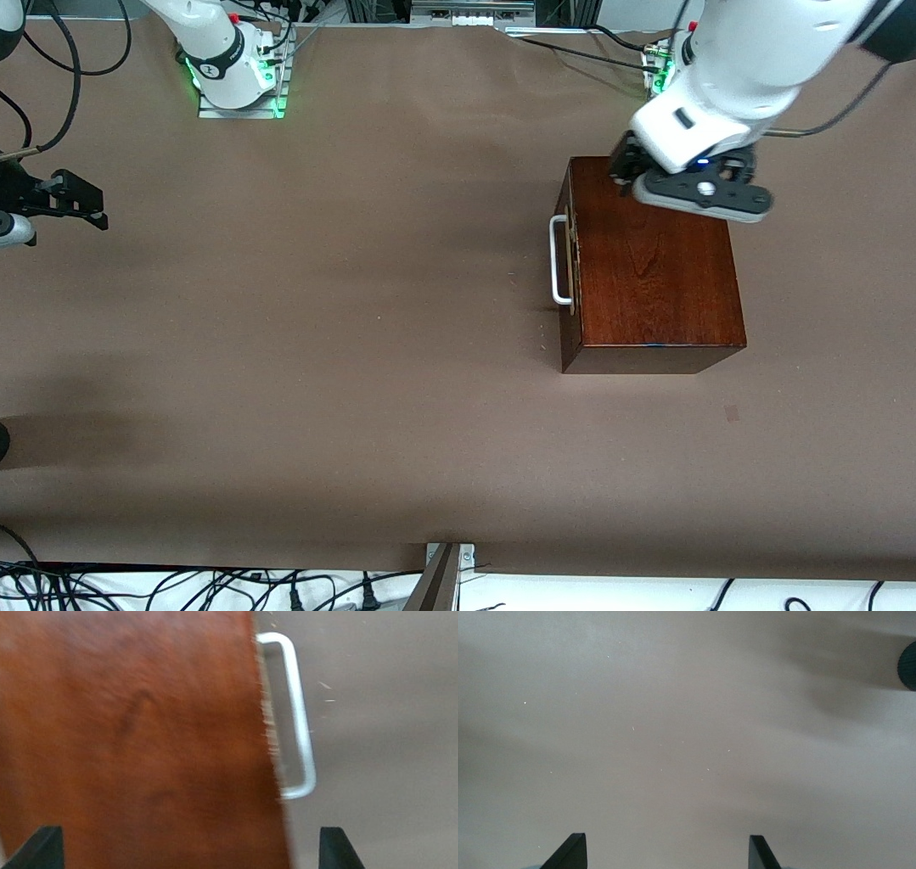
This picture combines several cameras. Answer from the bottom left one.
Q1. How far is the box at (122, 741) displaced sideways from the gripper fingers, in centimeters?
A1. I'd say 7.3 centimeters left.

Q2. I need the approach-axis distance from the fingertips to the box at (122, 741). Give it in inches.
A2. Approximately 8.0 inches.

